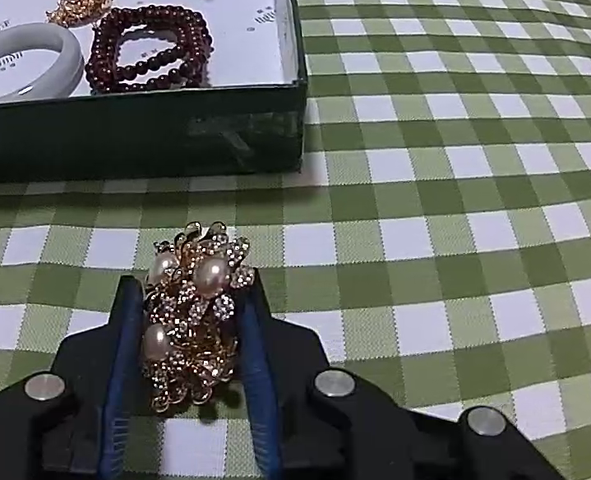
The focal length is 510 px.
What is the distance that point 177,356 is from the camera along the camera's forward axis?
4.32 inches

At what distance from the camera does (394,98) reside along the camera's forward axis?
0.184 m

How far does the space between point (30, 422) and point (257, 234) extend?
9.1 cm

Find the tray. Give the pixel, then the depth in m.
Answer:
[4, 154], 0.142 m

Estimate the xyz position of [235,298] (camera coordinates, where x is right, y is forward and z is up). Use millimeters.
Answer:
(-13, 113, -13)

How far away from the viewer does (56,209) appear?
14.9 cm

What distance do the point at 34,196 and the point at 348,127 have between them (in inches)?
4.34

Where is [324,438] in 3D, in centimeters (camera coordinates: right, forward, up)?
(0.6, 7.5, -3.1)

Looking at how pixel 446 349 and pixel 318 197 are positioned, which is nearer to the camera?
pixel 446 349

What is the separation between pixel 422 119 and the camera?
17.7 cm

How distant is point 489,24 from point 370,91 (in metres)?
0.091

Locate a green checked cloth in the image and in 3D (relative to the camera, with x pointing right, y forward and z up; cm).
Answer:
(530, 179), at (8.2, 16.1, 1.8)

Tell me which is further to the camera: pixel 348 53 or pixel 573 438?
pixel 348 53

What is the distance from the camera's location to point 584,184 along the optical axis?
160 mm

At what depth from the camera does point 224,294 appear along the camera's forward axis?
11.3 centimetres

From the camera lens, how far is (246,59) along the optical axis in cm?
19.3

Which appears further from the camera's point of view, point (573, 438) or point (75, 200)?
point (75, 200)

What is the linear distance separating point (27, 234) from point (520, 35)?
231 mm

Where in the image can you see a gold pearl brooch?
(193,327)

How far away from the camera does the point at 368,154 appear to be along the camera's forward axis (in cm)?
16.6
